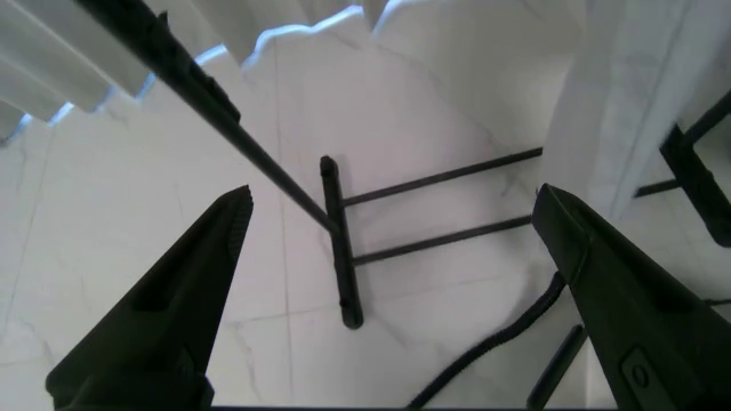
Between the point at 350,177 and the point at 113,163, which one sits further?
the point at 113,163

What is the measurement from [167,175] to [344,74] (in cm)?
57.5

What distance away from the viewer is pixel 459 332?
72.8cm

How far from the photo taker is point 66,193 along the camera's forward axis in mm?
1118

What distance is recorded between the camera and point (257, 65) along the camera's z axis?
1121mm

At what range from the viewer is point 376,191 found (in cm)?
87.7

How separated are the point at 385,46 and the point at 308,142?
35.3 centimetres

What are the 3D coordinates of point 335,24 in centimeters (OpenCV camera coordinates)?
(-8.4, -54.5, 110.3)

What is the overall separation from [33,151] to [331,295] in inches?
46.28

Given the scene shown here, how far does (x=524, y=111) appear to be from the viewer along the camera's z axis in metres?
0.869

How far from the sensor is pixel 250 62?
1124 mm

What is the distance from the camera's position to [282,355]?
2.594ft

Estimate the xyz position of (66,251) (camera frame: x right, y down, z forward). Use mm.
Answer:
(-835, 125, 1034)

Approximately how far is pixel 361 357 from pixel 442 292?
211 millimetres

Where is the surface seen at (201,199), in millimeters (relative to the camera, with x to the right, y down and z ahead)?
(-432, -22, 989)

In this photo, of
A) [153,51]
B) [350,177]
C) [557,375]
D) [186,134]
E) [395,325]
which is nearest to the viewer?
[153,51]

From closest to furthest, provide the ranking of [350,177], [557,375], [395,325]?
1. [557,375]
2. [395,325]
3. [350,177]

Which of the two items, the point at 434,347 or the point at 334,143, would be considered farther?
the point at 334,143

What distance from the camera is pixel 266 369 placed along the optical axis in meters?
0.788

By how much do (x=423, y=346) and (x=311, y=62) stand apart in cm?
82.3

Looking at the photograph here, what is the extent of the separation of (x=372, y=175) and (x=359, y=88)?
26.9cm

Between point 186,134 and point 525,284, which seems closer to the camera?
point 525,284

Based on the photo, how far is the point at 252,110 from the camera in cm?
106.1
